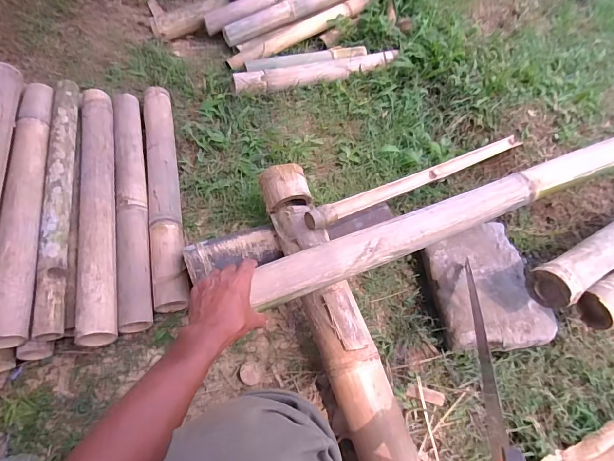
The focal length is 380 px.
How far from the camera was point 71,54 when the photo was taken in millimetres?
1145

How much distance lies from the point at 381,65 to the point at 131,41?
2.547 ft

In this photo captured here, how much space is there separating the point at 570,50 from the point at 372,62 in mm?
646

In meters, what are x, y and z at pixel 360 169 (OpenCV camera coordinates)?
(0.137, -0.157, 0.989)

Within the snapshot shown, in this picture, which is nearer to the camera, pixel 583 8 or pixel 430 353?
pixel 430 353

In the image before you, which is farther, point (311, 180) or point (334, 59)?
point (334, 59)

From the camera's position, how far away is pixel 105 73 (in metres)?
1.097

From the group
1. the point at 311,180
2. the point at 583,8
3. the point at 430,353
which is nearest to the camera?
the point at 430,353

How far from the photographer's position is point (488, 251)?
30.57 inches

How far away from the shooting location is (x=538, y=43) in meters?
1.228

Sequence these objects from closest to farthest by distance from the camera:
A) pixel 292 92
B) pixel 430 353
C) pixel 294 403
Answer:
pixel 294 403 < pixel 430 353 < pixel 292 92

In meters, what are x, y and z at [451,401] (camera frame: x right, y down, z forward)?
(0.265, 0.313, 0.704)

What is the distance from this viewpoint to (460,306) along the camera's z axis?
730 millimetres

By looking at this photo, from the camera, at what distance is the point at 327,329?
0.618m

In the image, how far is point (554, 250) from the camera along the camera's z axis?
81.8 cm

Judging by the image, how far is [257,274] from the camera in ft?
1.903

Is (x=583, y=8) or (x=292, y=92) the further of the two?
(x=583, y=8)

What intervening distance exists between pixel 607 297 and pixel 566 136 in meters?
0.563

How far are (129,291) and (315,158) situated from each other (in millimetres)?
557

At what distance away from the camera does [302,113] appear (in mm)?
1103

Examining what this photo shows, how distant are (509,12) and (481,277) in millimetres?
1113

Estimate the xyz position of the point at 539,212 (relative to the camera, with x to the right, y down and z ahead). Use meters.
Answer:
(0.531, -0.040, 0.876)

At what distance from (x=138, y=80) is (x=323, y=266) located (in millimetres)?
854
